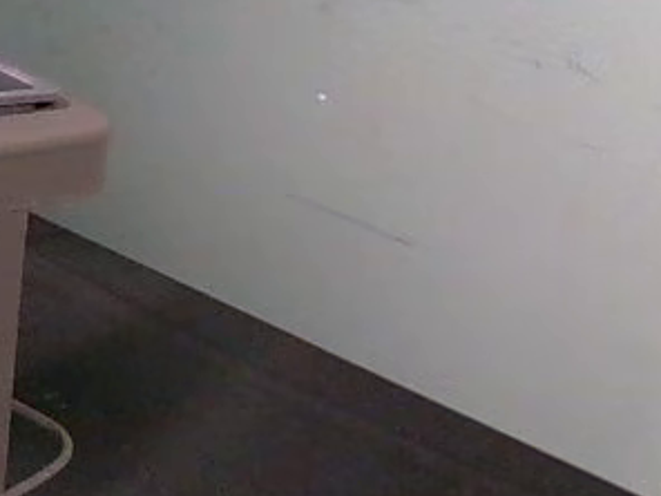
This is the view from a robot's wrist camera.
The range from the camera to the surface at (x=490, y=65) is 66 cm.
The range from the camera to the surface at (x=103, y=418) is 36 cm.
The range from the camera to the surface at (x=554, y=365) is 70 cm.
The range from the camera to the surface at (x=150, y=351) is 41 cm.
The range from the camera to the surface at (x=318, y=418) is 39 cm.
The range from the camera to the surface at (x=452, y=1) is 67 cm.
